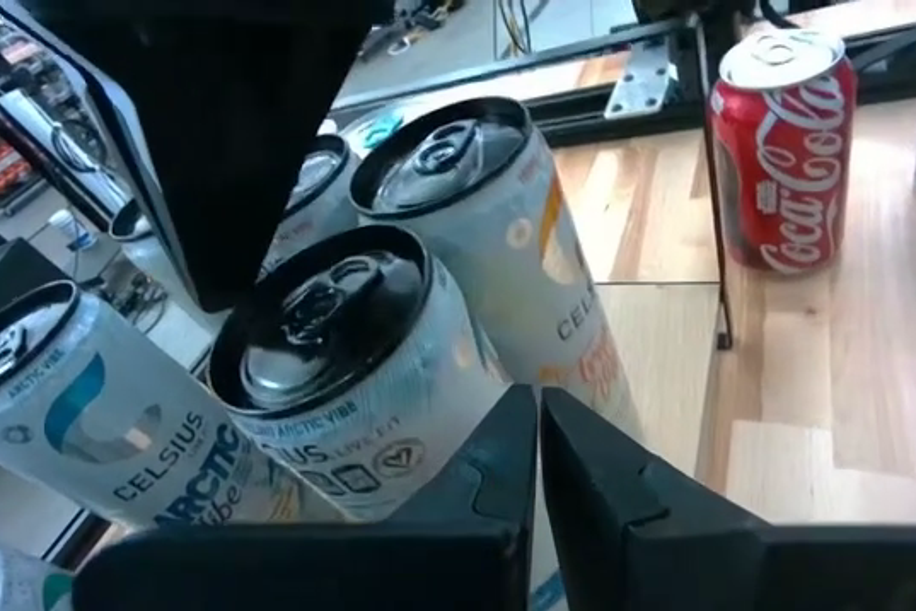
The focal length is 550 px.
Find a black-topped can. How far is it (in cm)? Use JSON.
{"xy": [357, 381], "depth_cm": 9.9}
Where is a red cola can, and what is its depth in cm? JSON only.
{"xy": [782, 101], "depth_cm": 25.0}
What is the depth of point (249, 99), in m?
0.104
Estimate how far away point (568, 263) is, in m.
0.160
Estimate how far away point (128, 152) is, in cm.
11.3
